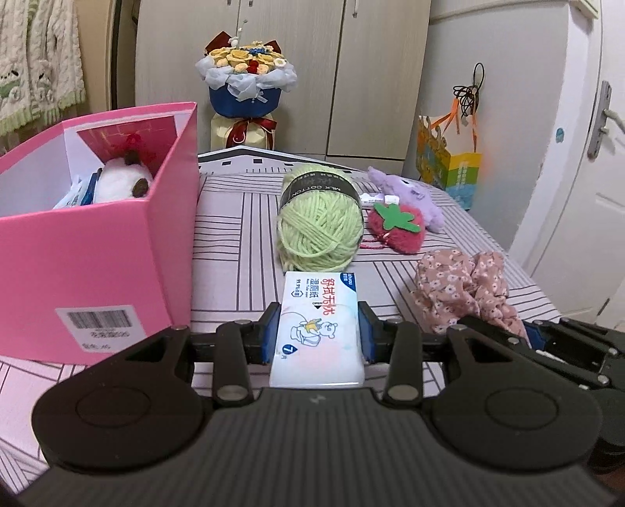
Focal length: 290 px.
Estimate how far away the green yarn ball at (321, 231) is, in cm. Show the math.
True size ≈ 7.1 cm
Edges: (277, 231), (363, 231)
Size in the image = 363 - 277 = 86 px
Distance from the camera = focal length · true size / size in the image = 290 · 7.1 / 86 = 23.9 cm
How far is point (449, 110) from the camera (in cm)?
86.1
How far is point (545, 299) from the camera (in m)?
0.256
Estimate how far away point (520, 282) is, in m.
0.280
